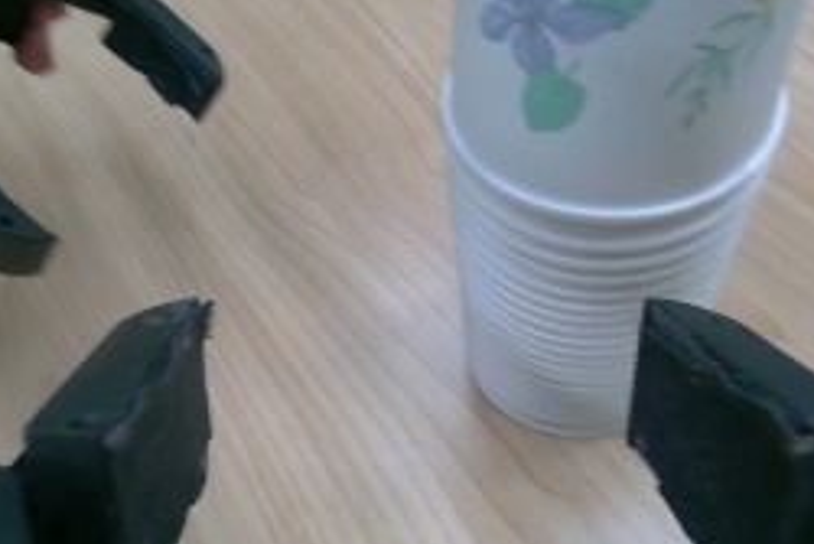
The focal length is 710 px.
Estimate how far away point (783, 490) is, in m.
0.07
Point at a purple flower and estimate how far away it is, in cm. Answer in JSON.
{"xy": [525, 14], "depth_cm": 11.6}
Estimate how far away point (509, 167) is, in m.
0.14
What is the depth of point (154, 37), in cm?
21.8
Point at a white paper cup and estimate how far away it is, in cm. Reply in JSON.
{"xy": [564, 262], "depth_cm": 15.1}
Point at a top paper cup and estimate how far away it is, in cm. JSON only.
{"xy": [630, 14], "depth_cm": 11.0}
